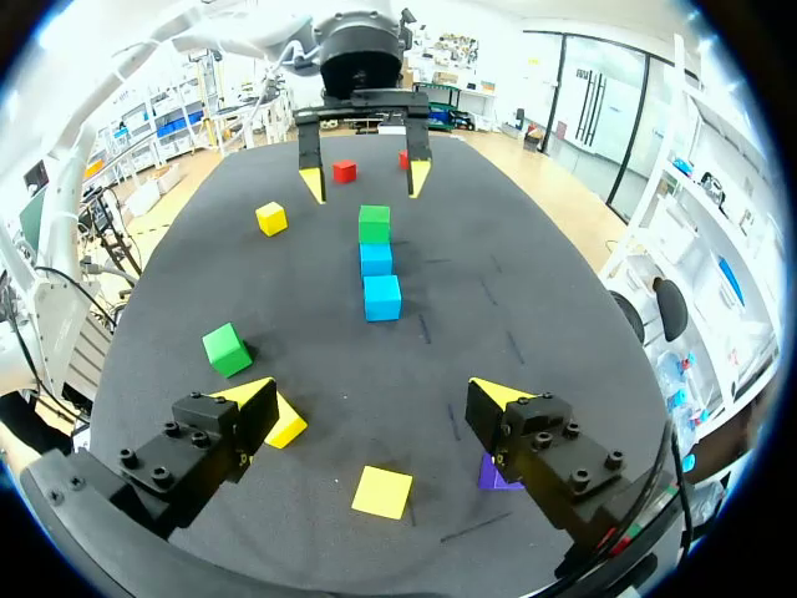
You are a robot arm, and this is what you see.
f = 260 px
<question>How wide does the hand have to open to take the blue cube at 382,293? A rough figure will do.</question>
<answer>To grasp the blue cube at 382,293, the gripper must open about 3 cm.</answer>
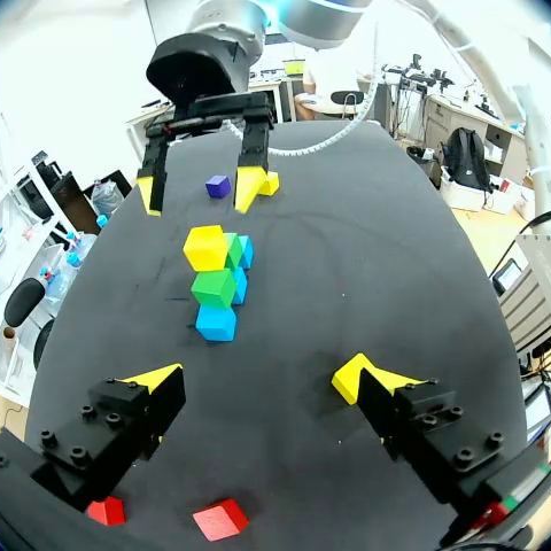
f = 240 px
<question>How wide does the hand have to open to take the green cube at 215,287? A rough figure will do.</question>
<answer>To grasp the green cube at 215,287, the gripper must open about 4 cm.</answer>
